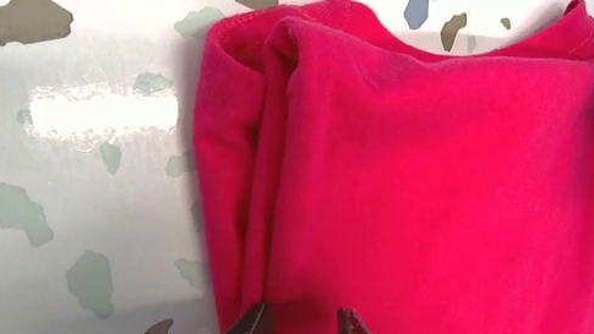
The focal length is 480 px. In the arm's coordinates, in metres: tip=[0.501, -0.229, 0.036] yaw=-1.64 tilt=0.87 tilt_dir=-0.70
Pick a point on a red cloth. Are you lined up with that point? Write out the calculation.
Red cloth: at (446, 196)
Going straight down, the gripper lands at: (289, 307)
Offset right in the picture ≈ 0.075 m
Offset up in the picture ≈ 0.033 m
Picture right, in the arm's axes = (cos(yaw), sin(yaw)) = (cos(-1.64), sin(-1.64)) = (-0.069, -0.998)
Picture up, in the arm's axes = (-sin(yaw), cos(yaw)) = (0.998, -0.069)
Move = offset right × picture right + offset up × picture up = 0.075 × (-0.069, -0.998) + 0.033 × (0.998, -0.069) = (0.028, -0.077) m
New position = tip + move = (0.501, -0.229) + (0.028, -0.077) = (0.529, -0.306) m
Length of the move = √(0.028² + (-0.077)²) = 0.082 m
Lined up (within 0.02 m)? 0.082 ≥ 0.02, so no
